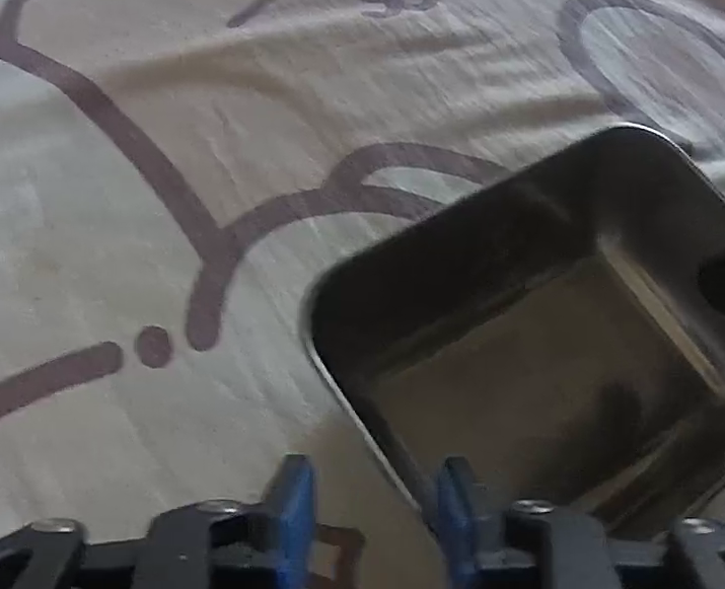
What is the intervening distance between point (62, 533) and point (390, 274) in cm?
13.5

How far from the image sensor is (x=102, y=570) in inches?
3.54

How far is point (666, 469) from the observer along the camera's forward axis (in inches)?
8.68

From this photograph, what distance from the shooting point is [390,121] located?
283mm

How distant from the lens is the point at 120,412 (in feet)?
0.732

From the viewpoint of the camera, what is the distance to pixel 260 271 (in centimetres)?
24.9

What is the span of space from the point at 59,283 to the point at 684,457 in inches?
8.42

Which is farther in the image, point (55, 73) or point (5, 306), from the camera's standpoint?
point (55, 73)

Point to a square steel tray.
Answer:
[573,361]

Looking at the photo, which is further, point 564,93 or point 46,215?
point 564,93

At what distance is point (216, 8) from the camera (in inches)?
12.28

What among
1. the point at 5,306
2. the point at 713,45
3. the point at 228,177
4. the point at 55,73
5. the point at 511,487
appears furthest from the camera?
the point at 713,45

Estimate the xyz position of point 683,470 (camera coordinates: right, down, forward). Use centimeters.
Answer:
(10.0, 5.5, 21.8)

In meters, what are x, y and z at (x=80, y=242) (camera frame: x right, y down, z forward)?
(-0.098, -0.018, 0.252)

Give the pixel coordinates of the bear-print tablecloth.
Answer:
(137,128)

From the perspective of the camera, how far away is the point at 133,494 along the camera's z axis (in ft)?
0.692

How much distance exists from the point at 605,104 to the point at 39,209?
226 mm

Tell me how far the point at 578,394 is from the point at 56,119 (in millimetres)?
220

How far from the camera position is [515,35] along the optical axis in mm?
312
